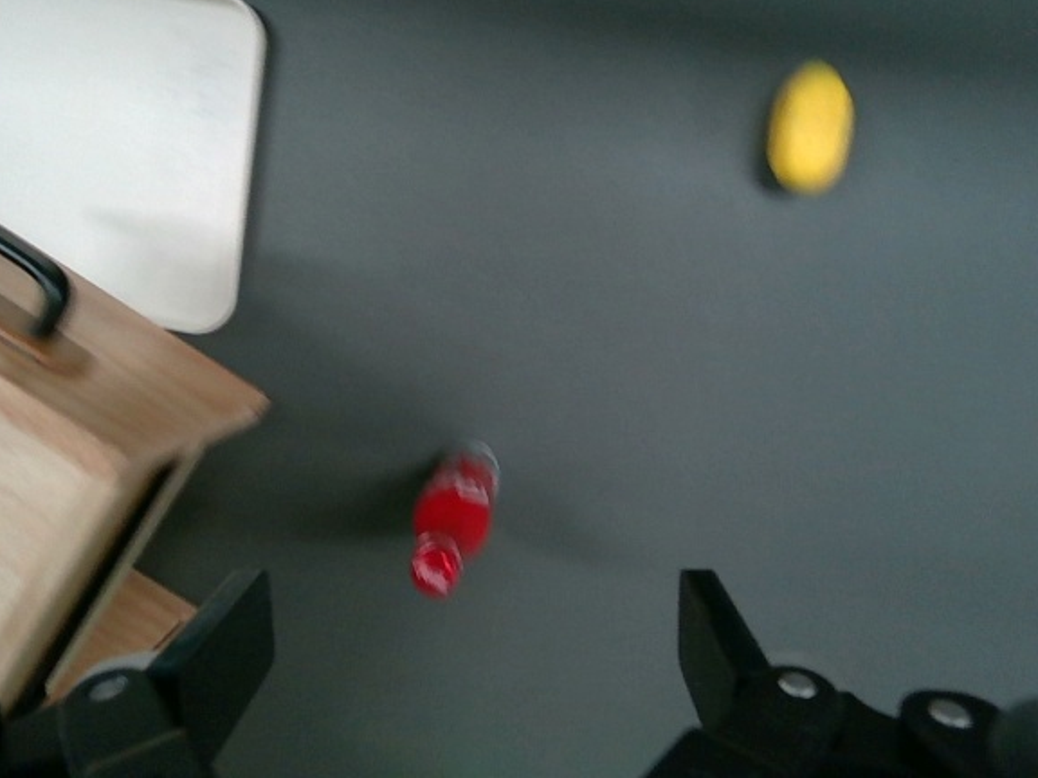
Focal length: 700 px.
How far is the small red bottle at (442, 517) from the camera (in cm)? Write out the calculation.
Real size ≈ 5.2 cm
Edges: (414, 511), (488, 527)
Size in the image = √((488 − 414)² + (527 − 511)²) = 76 px
Distance from the camera = focal length × real size ÷ size in the image = 700 × 5.2 ÷ 76 = 47.9 cm
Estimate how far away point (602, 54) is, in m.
0.544
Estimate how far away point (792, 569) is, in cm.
59.5
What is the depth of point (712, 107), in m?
0.546
